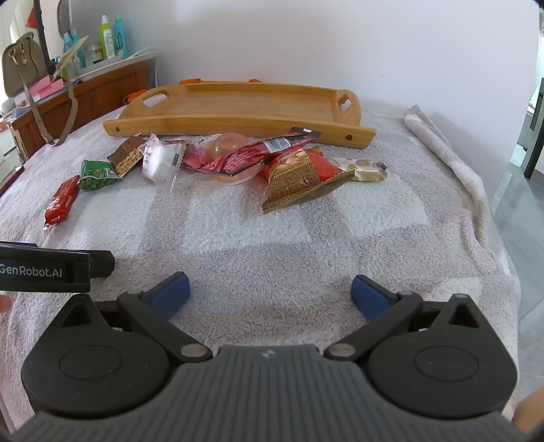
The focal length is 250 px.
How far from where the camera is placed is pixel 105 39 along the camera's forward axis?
574mm

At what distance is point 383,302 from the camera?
0.310 feet

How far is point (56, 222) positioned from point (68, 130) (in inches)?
13.40

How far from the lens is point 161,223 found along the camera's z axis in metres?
0.188

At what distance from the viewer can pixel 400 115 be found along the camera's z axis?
459 millimetres

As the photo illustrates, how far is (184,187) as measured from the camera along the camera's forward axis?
0.725 feet

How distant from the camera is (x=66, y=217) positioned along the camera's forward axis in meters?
0.196

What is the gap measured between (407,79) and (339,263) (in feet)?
1.525

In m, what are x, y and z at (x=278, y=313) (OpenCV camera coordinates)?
(0.005, 0.054, 0.135)

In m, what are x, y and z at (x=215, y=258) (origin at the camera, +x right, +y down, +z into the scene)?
(-0.035, 0.028, 0.164)

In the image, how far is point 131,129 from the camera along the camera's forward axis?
0.999 ft

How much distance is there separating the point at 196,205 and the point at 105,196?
10.5cm

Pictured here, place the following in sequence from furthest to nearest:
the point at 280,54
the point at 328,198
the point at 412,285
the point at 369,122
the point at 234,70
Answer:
1. the point at 234,70
2. the point at 280,54
3. the point at 369,122
4. the point at 328,198
5. the point at 412,285

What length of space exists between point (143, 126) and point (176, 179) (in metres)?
0.137

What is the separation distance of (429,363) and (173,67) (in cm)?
90.0

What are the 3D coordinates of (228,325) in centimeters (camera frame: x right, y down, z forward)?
(-2.3, 6.0, 13.0)

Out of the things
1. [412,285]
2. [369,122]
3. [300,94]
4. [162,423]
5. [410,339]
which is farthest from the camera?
[300,94]

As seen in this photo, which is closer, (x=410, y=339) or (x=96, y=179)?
(x=410, y=339)

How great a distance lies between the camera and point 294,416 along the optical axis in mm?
36

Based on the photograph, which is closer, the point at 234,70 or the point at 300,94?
the point at 300,94

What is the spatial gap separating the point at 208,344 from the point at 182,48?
810 mm

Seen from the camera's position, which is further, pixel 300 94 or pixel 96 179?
pixel 300 94

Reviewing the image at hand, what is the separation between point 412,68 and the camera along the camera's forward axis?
388mm
